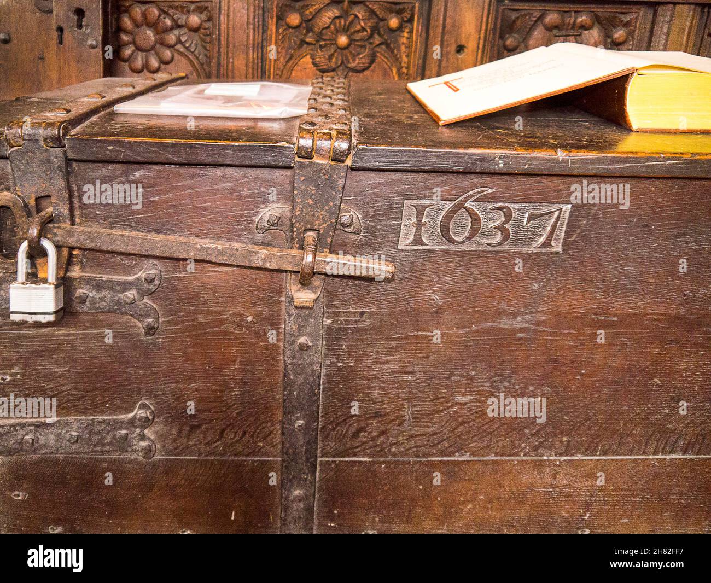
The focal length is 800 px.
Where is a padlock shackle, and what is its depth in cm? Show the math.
Pixel: (49, 261)
Edge pixels: (17, 266), (56, 257)
Span in the image = sqrt((56 - 17)**2 + (266 - 257)**2) = 40 px
Real span ~ 3.4 cm
Depth = focal length * real span / span in the image = 800 * 3.4 / 40 = 68.0 cm
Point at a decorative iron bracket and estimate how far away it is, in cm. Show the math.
Pixel: (116, 295)
Edge pixels: (66, 290), (155, 306)
Span in the image = sqrt((155 - 66)**2 + (306 - 290)**2) = 90 px
Real span ~ 8.0 cm
Depth = focal length * real span / span in the image = 800 * 8.0 / 90 = 71.1 cm
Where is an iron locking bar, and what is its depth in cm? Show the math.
Pixel: (215, 252)
Edge pixels: (41, 229), (394, 272)
Span in the image = sqrt((394 - 41)**2 + (272 - 229)**2) = 356 px
Real span ~ 30.7 cm
Depth = focal length * real span / span in the image = 800 * 30.7 / 356 = 69.0 cm
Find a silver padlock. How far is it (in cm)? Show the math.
Pixel: (37, 291)
Edge pixels: (35, 321), (40, 239)
Span in the image = sqrt((40 - 35)**2 + (321 - 239)**2) = 82 px
Real span ~ 7.0 cm
Depth = focal length * real span / span in the image = 800 * 7.0 / 82 = 68.3 cm
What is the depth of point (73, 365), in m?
0.734
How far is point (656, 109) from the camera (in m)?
0.751
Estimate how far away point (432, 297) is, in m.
0.725
